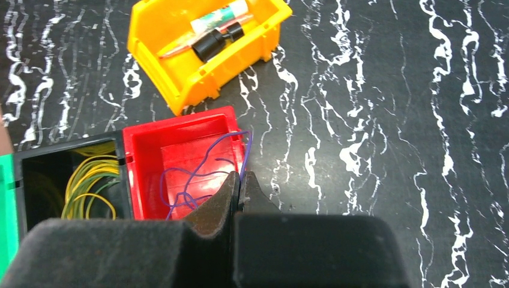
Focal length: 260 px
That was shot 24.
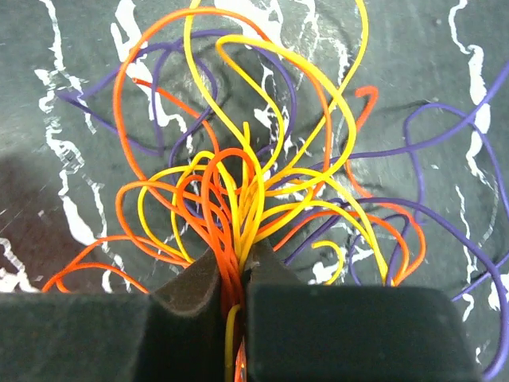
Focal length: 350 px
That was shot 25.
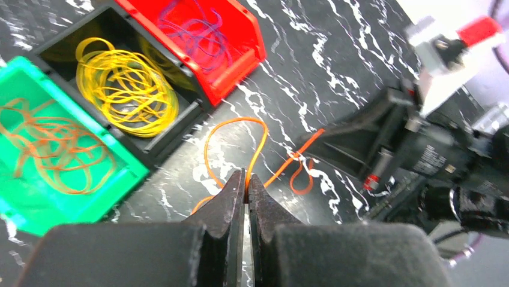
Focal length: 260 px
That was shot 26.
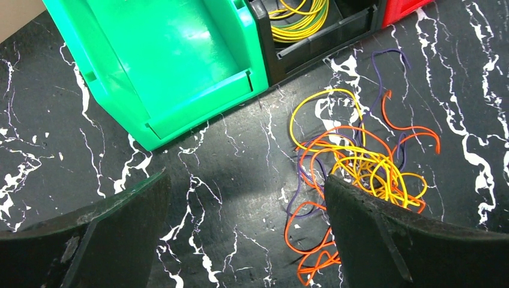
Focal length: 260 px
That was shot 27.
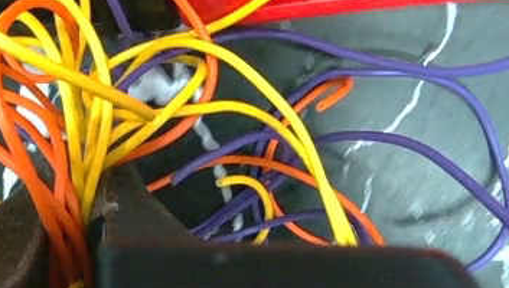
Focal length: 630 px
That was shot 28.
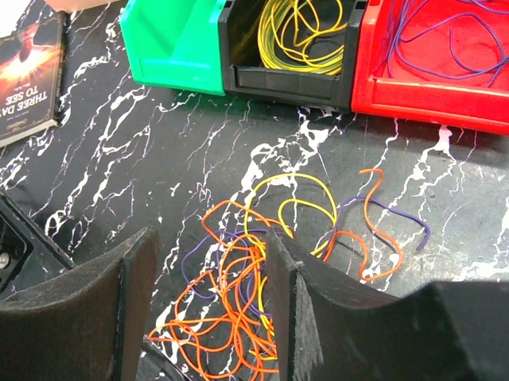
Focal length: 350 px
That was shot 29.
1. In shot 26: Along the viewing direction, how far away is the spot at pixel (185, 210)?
0.360 m or so.
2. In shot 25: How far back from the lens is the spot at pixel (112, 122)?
0.157 m, roughly.
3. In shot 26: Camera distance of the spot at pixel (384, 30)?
Somewhere near 0.509 m.
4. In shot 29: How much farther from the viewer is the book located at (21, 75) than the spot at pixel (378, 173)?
by 0.216 m
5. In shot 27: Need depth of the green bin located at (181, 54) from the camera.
Approximately 0.251 m.
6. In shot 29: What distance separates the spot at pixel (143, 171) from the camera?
Depth: 0.378 m.
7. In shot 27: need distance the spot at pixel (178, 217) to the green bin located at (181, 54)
Approximately 0.159 m.
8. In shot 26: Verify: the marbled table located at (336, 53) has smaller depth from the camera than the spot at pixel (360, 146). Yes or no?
No.
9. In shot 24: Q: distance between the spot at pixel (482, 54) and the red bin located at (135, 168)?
Approximately 0.471 m.
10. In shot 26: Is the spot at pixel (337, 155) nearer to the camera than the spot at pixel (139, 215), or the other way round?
The spot at pixel (337, 155) is closer.
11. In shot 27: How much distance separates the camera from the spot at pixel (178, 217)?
It's about 0.255 m away.
